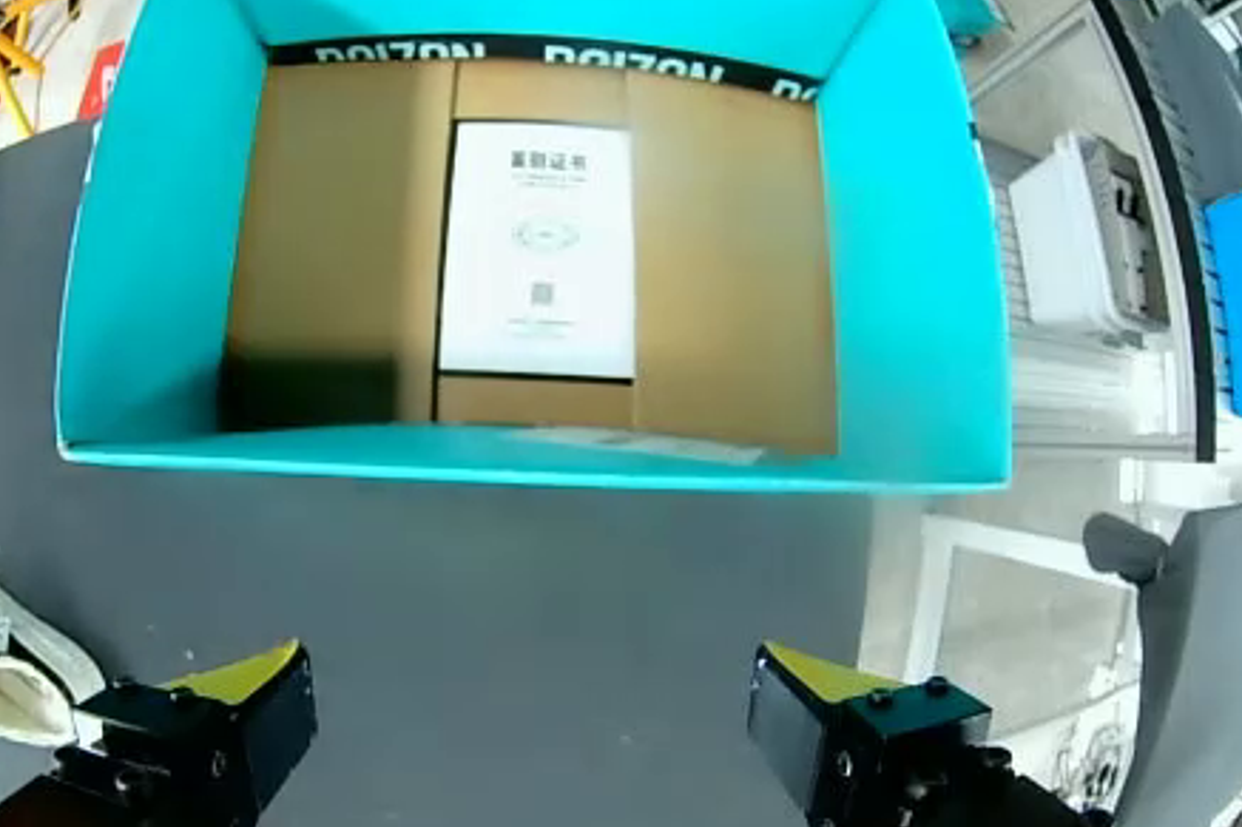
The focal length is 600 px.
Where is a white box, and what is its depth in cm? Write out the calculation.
Pixel: (538, 291)
Opposite edges: (446, 244), (631, 253)
Apparent size = √((631 - 446)² + (253 - 244)²) = 185 px
Physical size ≈ 11.1 cm
Depth = focal length · physical size / apparent size = 600 · 11.1 / 185 = 36.0 cm
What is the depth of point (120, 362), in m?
0.228
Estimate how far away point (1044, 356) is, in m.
0.991
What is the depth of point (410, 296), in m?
0.343
